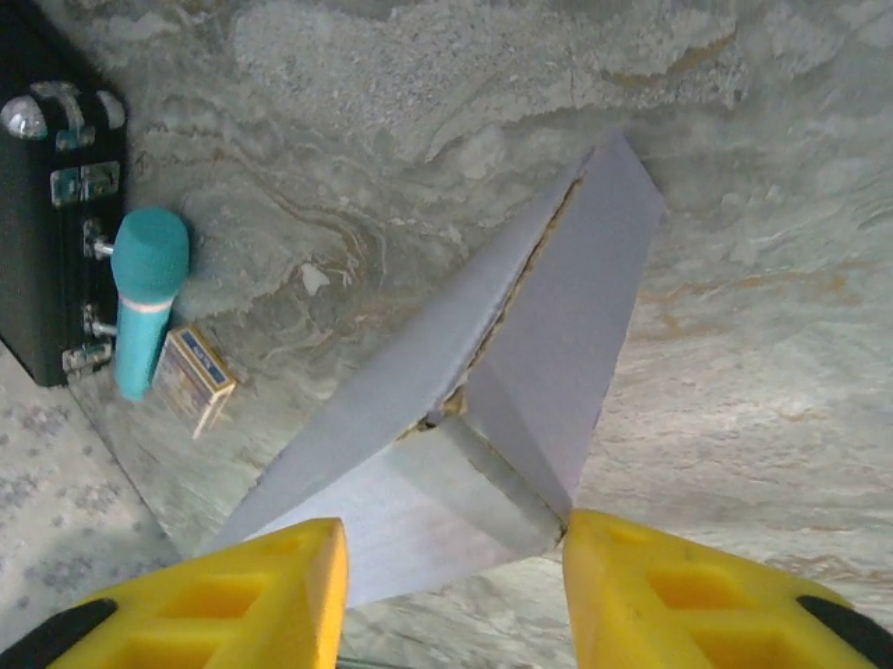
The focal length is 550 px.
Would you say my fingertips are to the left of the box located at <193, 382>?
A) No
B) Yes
A)
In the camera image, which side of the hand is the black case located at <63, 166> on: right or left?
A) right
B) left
B)
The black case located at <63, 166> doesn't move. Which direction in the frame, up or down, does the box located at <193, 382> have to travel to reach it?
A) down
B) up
B)
